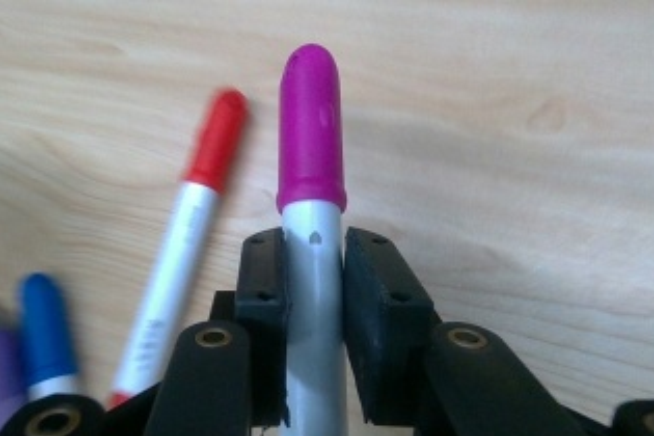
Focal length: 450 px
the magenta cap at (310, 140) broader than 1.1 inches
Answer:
nope
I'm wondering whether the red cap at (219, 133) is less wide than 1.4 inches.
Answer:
yep
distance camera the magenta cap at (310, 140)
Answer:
about 4.6 inches
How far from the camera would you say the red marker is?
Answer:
about 6.3 inches
